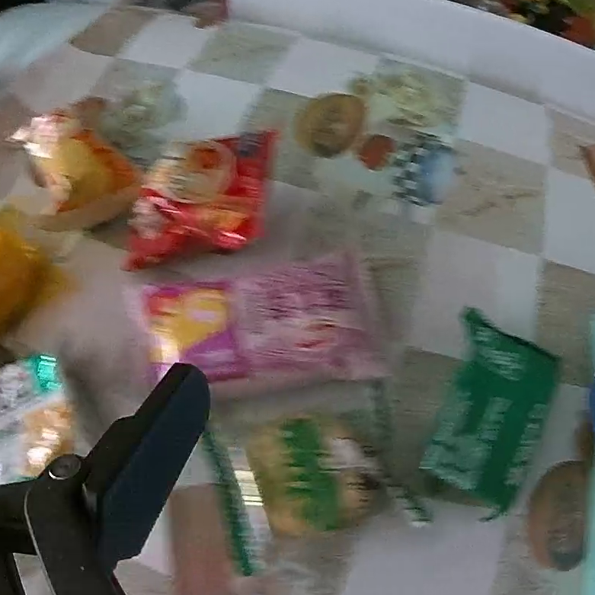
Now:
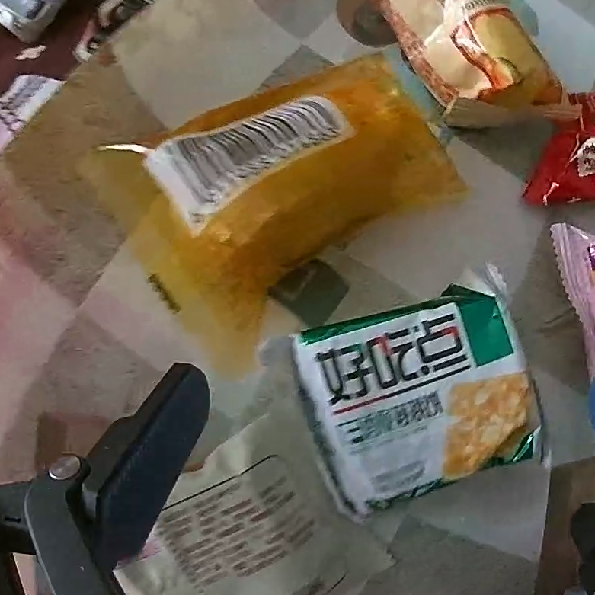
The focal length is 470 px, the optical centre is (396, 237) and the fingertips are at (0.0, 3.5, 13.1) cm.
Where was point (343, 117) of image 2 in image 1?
out of view
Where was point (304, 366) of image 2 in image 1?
out of view
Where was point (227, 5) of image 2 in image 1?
out of view
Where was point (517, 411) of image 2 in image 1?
[61, 428]
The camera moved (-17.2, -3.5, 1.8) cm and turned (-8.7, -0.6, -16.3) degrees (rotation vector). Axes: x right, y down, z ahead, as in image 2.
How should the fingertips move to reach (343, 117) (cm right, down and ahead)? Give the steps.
Match in image 1: out of view, so can't triangulate
Depth by eye ≈ 12.2 cm
Right of the camera = (x - centre x) * depth / focal length = (343 - 396) * 12.2 / 470 = -1.4 cm
Down from the camera = (y - centre y) * depth / focal length = (117 - 237) * 12.2 / 470 = -3.1 cm
Offset = (right, down, depth) - fingertips = (-1.4, -3.1, 12.2) - (0.0, 3.5, 13.1) = (-1.4, -6.6, -0.9) cm
Would the fingertips close on that exact spot? no
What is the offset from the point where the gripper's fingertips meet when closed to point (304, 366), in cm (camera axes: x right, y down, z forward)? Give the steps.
Match in image 1: out of view, so can't triangulate
Depth by eye ≈ 11.8 cm
Right of the camera ≈ -2.4 cm
Down from the camera ≈ 3.4 cm
Offset = (right, down, depth) - fingertips = (-2.4, 3.4, 11.8) - (0.0, 3.5, 13.1) = (-2.4, -0.1, -1.3) cm
Would the fingertips close on that exact spot? maybe
